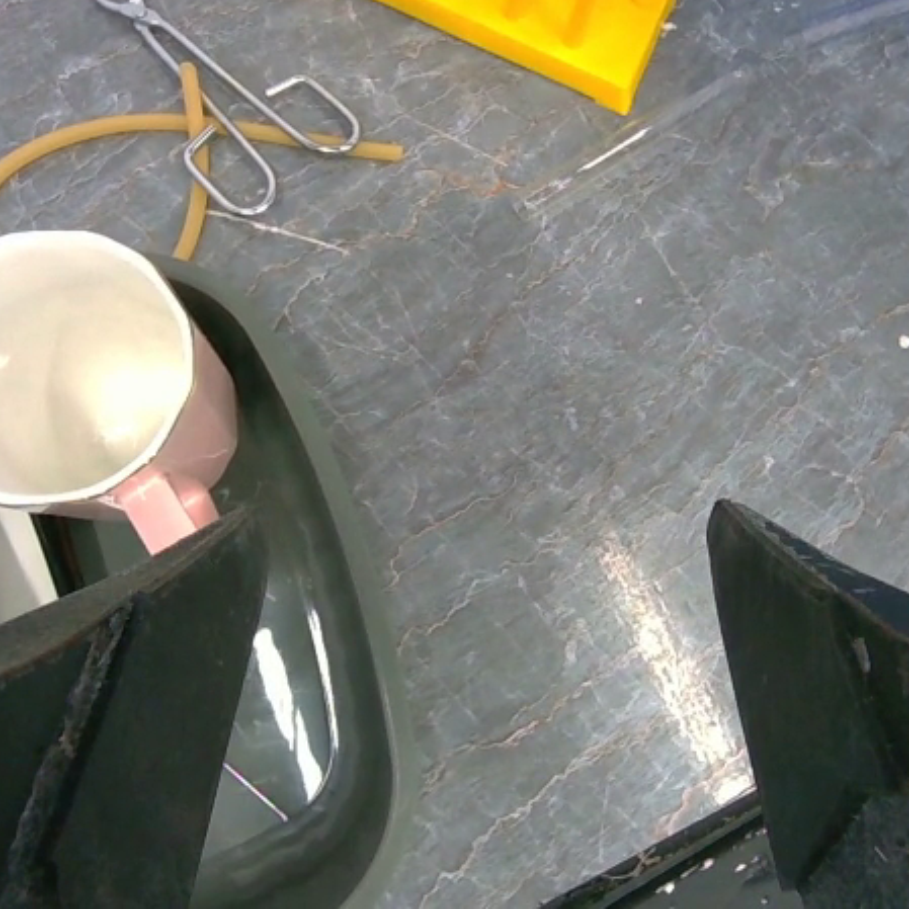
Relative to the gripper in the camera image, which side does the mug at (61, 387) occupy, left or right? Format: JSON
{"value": "left"}
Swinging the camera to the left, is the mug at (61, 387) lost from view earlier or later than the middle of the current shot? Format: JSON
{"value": "later"}
